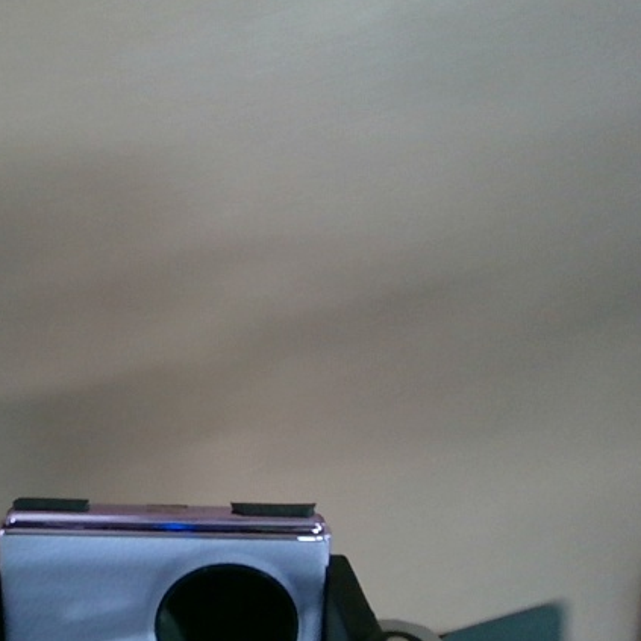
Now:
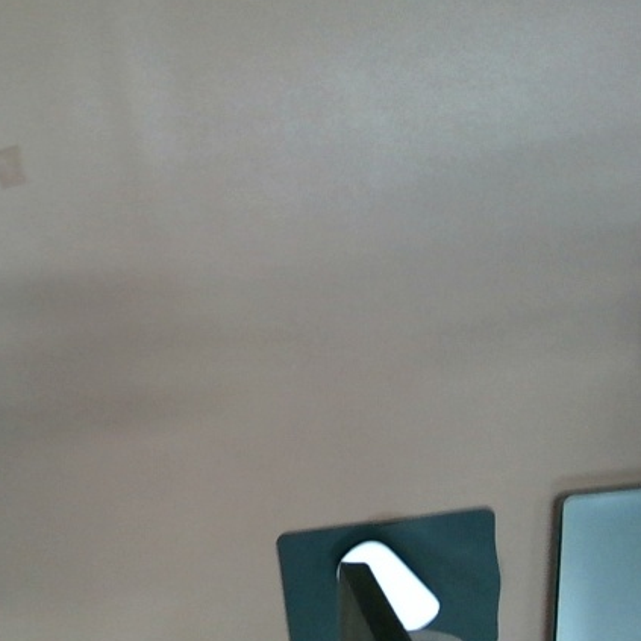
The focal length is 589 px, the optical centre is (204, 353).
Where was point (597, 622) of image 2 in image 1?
out of view
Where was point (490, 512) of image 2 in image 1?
[557, 609]
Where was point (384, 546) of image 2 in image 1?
out of view
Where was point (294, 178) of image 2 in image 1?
[218, 149]
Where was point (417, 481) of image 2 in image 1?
[459, 587]
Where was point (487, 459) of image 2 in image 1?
[559, 543]
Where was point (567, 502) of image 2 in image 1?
out of view
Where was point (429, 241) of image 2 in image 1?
[471, 235]
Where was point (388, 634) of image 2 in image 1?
on the gripper
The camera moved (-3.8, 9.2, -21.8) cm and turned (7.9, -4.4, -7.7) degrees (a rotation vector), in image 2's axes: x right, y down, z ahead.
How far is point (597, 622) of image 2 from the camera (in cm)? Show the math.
In image 1: out of view, so can't triangulate
Depth ~ 56.7 cm
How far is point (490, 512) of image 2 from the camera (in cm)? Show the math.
In image 1: (557, 609)
Lens distortion: small
Without the rotation = (557, 609) rotated by (-7.9, 4.4, 7.7) degrees = (605, 785)
Parallax in y = 785 - 512 = 273 px
Pixels from centre = 785 - 353 = 432 px
Depth = (focal length * move down - pixels from centre * move ahead) / parallax = (589 * 9.2 - 432 * (-21.8)) / 273 = (5418.8 - (-9417.6)) / 273 = 14836.4 / 273 = 54.3 cm
